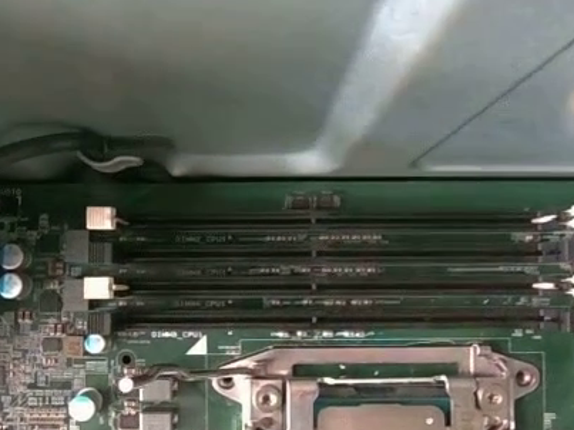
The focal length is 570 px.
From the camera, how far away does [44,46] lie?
93 mm

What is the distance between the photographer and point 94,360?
6.78 inches

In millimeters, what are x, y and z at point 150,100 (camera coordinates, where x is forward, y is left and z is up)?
(122, 30, 25)

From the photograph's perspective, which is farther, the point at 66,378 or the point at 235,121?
the point at 66,378

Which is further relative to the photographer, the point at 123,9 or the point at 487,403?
the point at 487,403

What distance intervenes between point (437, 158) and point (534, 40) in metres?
0.078

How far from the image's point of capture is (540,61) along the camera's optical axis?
0.095 metres

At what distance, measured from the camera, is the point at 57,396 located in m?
0.170

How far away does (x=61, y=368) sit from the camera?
0.562 ft

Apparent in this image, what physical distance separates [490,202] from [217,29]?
0.123m

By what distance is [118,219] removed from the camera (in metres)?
0.169

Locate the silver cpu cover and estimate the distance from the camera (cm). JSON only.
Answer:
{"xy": [493, 412], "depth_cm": 17.2}

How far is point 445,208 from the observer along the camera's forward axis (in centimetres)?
18.3

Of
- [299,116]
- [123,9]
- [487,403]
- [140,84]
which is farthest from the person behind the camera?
[487,403]

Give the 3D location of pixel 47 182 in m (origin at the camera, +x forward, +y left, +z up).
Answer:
(0.178, 0.077, 0.010)

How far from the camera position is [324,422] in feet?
0.545

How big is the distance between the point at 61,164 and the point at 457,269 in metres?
0.125

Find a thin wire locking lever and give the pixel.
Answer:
(170, 375)

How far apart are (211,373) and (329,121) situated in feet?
0.282
